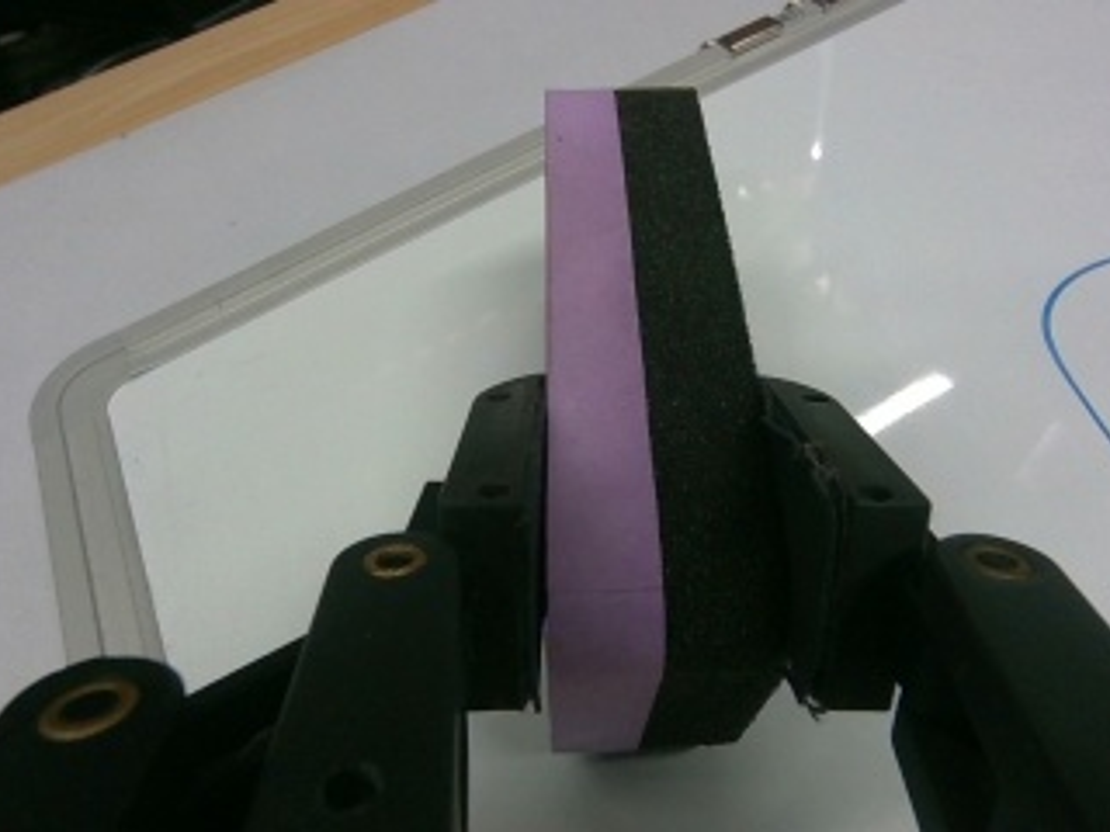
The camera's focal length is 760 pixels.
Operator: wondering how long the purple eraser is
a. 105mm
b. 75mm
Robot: a
